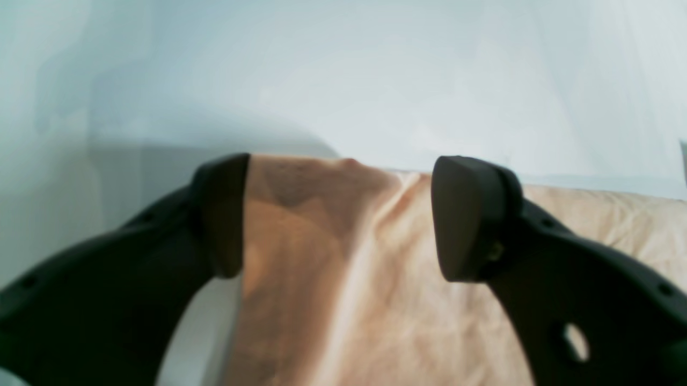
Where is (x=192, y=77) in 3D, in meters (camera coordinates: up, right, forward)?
(0.047, -0.062, 0.115)

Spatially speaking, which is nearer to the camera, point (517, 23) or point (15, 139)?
point (15, 139)

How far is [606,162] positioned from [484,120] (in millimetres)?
92

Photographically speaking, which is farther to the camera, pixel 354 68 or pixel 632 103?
pixel 632 103

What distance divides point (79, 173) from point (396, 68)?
0.14 metres

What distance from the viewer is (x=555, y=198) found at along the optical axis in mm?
164

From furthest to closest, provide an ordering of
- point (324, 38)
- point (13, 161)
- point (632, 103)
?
point (632, 103), point (324, 38), point (13, 161)

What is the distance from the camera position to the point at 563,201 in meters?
0.17

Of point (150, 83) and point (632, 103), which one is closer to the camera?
point (150, 83)

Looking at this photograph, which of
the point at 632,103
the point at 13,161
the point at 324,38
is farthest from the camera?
the point at 632,103

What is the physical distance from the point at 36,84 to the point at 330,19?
11.7 cm

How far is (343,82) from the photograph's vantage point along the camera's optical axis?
0.438 feet

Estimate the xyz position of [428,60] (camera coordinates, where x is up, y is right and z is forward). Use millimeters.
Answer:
(70, 40, 149)

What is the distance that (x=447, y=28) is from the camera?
15.7cm

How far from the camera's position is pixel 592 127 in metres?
0.18

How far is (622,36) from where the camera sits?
0.666ft

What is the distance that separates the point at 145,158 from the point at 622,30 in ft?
1.01

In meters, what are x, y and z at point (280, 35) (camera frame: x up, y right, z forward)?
(0.071, -0.030, 0.129)

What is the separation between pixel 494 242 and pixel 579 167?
14.1 centimetres

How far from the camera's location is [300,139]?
0.12 meters

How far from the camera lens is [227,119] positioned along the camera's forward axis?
0.12 meters

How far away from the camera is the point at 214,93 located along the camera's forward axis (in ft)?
0.38

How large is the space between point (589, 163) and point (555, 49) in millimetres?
73
